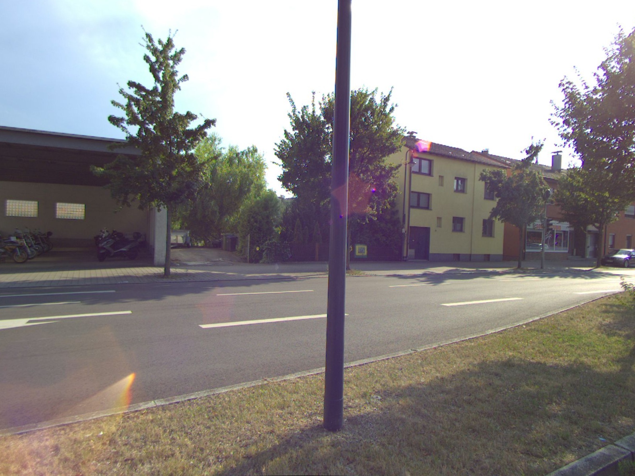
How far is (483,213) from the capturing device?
30132 millimetres

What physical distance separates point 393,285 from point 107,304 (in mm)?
8360

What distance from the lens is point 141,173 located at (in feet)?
44.6

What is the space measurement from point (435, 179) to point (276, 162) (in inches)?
508

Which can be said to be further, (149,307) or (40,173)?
(40,173)

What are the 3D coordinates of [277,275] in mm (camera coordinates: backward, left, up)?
(-15126, 1556, -1408)

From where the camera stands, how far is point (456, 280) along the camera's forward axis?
14.7 meters

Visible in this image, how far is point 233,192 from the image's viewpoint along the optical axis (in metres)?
28.0

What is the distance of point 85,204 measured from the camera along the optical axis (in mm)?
32046

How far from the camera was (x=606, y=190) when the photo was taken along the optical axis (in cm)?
692

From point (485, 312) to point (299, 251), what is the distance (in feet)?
46.8

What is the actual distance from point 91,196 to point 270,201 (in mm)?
17215

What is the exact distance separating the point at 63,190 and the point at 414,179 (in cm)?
2771

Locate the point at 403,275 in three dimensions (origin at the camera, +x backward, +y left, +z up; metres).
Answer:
(-16.50, -3.57, -1.51)

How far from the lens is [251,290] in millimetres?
10853

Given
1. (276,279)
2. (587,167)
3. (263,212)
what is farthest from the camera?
(263,212)

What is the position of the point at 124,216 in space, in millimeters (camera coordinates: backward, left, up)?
(-33430, 16745, 1770)

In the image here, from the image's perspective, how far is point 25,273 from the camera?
12730 millimetres

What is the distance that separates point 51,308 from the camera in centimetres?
740

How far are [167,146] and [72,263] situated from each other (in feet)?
21.6

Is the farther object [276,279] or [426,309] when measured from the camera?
[276,279]

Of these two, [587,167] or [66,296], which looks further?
[66,296]

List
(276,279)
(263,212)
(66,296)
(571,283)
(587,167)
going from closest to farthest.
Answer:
1. (587,167)
2. (66,296)
3. (276,279)
4. (571,283)
5. (263,212)
